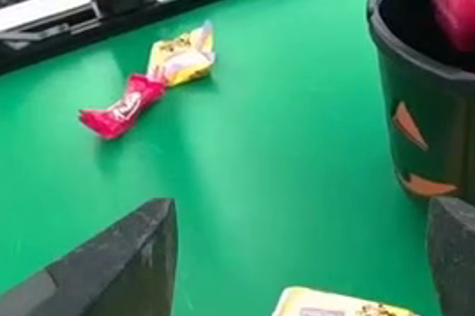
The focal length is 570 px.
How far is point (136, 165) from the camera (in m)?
0.449
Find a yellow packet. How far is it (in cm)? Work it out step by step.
Pixel: (182, 57)
Opposite edges: (146, 72), (212, 47)
Size in pixels = √((212 - 146)² + (72 - 47)²) = 71 px
Actual size ≈ 6.6 cm
Depth = focal length · actual size / size in pixels = 570 · 6.6 / 71 = 53.0 cm
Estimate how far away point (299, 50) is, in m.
0.547
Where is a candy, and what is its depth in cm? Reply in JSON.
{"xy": [112, 122], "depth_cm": 47.5}
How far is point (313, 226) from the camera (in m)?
0.371
